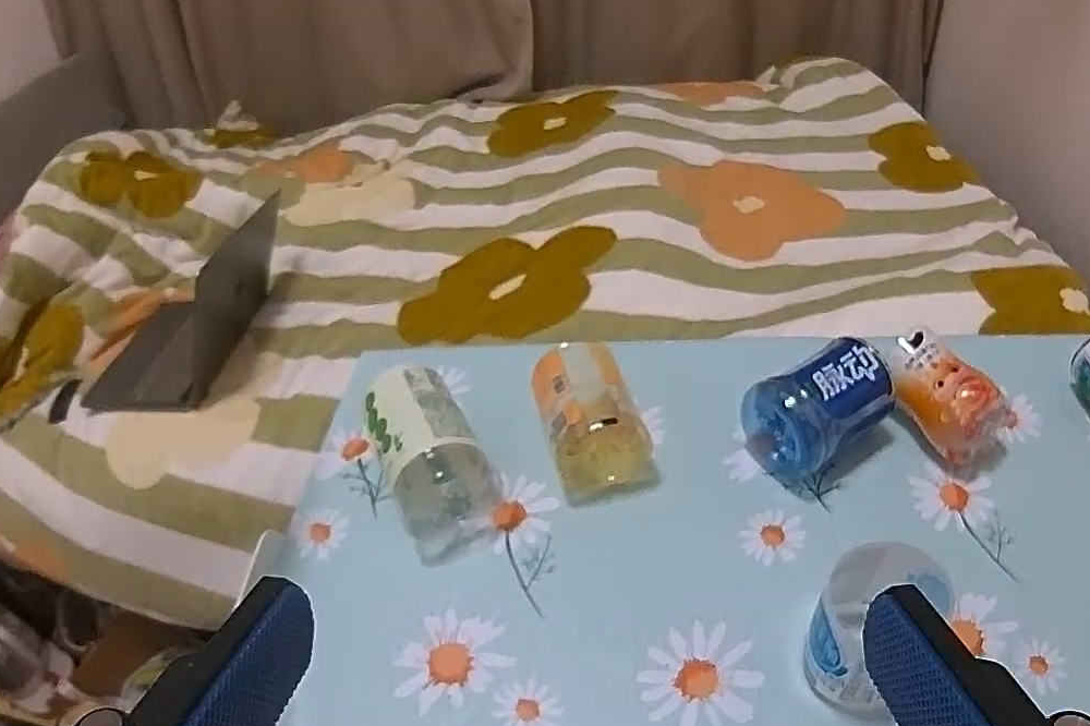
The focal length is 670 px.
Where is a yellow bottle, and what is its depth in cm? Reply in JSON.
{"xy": [594, 424], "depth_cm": 38.1}
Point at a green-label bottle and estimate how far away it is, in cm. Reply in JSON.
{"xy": [428, 460], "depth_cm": 37.2}
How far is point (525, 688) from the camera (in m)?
0.33
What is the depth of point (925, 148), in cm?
106.4
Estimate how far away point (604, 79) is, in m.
1.50
